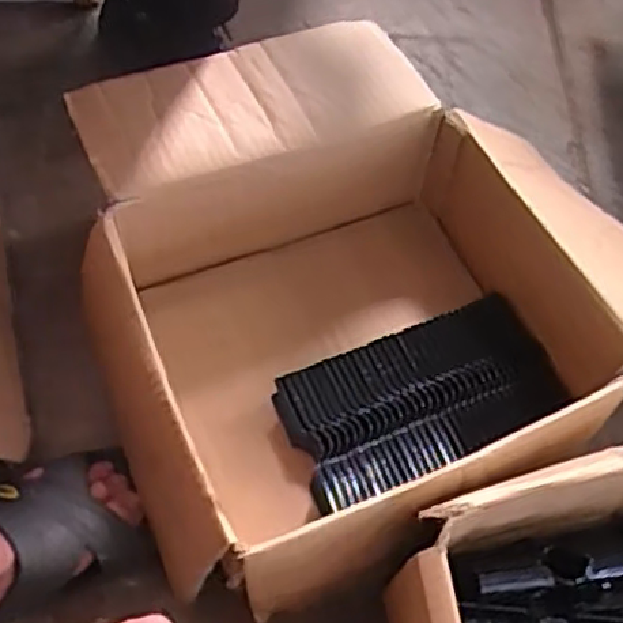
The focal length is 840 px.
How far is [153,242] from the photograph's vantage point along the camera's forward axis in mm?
700

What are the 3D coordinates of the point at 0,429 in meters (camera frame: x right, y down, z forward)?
(-0.228, 0.084, 0.648)

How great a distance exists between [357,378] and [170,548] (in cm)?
20.2

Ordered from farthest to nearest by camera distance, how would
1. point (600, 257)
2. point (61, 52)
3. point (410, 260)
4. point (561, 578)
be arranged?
point (61, 52)
point (410, 260)
point (600, 257)
point (561, 578)

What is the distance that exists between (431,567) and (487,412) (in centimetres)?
19.2

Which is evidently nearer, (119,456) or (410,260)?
(119,456)

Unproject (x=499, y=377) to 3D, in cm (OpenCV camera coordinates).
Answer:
(15.8, 5.4, 70.4)

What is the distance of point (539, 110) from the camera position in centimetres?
91.7

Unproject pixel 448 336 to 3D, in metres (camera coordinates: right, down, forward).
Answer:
(0.117, 0.020, 0.720)

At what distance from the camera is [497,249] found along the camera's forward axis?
2.464 ft

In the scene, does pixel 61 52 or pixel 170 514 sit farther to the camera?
pixel 61 52

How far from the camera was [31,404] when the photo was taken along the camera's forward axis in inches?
28.39

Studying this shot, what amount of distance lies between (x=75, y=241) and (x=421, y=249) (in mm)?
326

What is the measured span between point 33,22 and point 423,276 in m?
0.527

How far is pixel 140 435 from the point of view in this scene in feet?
1.945

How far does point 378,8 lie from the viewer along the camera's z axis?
3.143 ft

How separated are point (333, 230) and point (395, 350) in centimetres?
15.4

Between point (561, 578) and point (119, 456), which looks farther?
point (119, 456)

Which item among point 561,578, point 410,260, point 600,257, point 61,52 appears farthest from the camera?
point 61,52

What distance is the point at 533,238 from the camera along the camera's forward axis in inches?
27.96

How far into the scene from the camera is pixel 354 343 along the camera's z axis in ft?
2.442

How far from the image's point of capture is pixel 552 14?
3.304 feet

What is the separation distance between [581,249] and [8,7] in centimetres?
67.4
